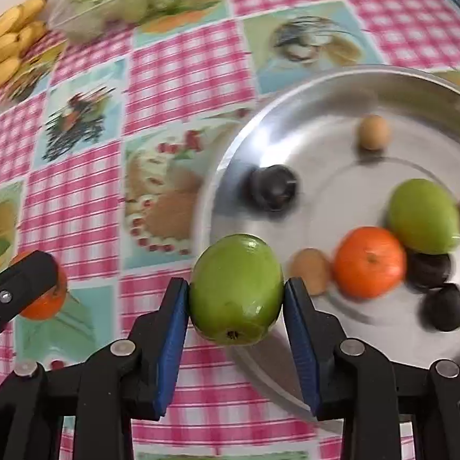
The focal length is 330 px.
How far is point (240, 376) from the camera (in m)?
0.177
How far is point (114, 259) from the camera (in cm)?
23.1
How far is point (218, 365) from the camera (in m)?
0.183
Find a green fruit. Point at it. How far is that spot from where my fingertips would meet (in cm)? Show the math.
Where the fingertips would meet: pixel (235, 293), depth ~ 12.9 cm
Green fruit: pixel (238, 278), depth ~ 10.6 cm
Ahead = object depth - fingertip depth = 10.6 - 12.9 = -2.3 cm
Right of the fingertips ~ 0.1 cm
Down from the fingertips ~ -1.2 cm
Total distance = sqrt(ahead**2 + right**2 + down**2) = sqrt((-2.3)**2 + 0.1**2 + (-1.2)**2) = 2.6 cm
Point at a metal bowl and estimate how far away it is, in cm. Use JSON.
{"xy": [447, 139], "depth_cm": 19.7}
